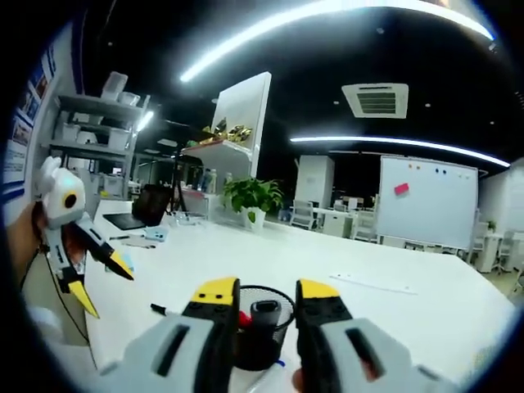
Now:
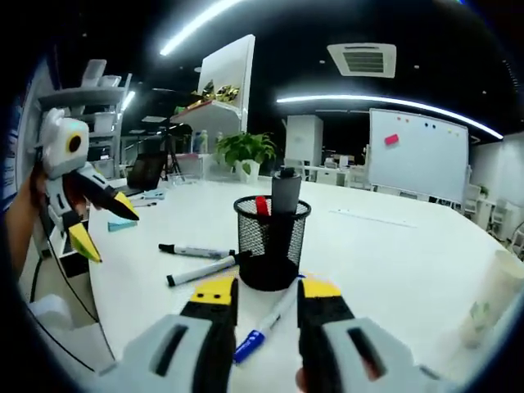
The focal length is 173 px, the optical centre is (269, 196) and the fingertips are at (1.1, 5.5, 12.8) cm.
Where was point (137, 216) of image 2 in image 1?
[131, 277]
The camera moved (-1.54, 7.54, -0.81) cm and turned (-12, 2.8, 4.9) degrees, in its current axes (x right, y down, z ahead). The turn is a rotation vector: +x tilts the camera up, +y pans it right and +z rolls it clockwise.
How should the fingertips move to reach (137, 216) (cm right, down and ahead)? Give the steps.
Same point in image 1: (131, 277)
Lens distortion: too large to triangulate
Estimated depth ≈ 19.2 cm
Right of the camera ≈ -18.9 cm
Down from the camera ≈ 2.8 cm
From the fingertips = (right, down, depth) - fingertips = (-18.9, 2.8, 19.2) - (1.1, 5.5, 12.8) = (-20.0, -2.7, 6.4) cm
Between the fingers? no
